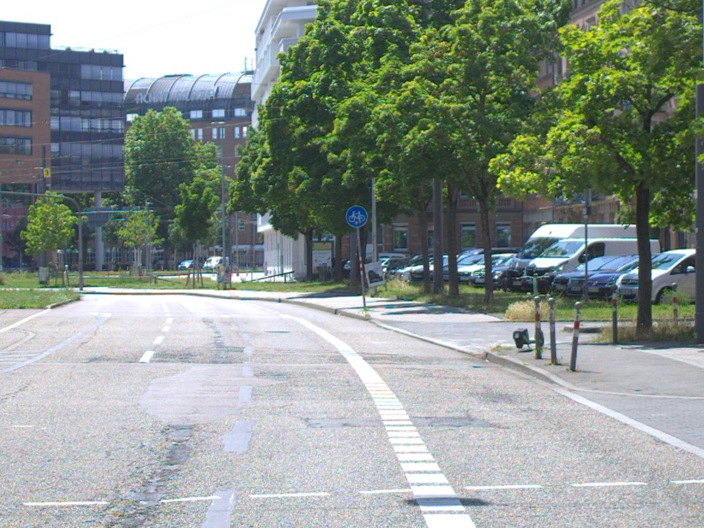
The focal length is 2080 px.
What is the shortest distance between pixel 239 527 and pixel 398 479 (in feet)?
8.55

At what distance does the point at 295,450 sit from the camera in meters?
16.0

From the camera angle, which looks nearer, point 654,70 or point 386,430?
point 386,430

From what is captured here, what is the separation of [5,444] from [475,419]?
15.9 feet

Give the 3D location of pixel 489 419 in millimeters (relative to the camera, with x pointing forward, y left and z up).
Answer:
(19344, -1280, -1441)

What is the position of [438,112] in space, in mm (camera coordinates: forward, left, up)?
(56565, -2349, 4104)

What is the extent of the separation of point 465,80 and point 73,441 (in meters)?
41.5

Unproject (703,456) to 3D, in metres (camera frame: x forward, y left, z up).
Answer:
(15.54, -2.63, -1.43)

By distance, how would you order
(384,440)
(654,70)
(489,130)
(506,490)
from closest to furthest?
(506,490)
(384,440)
(654,70)
(489,130)

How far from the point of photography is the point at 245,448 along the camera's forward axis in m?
16.2

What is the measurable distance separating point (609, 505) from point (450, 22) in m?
55.8

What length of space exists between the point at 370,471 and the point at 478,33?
41.0 metres

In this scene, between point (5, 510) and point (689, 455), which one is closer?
point (5, 510)

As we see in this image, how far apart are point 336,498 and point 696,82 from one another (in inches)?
761

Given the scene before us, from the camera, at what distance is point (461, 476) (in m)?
14.1

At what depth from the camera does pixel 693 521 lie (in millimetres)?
11791

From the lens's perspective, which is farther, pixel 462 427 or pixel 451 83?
pixel 451 83

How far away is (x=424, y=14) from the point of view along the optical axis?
62150mm

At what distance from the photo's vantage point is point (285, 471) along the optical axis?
14400 millimetres

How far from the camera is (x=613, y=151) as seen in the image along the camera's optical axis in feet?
109

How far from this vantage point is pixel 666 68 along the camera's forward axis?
30.8m

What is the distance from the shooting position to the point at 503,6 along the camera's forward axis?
5621 centimetres

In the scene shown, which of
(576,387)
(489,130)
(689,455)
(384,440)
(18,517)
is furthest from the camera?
(489,130)
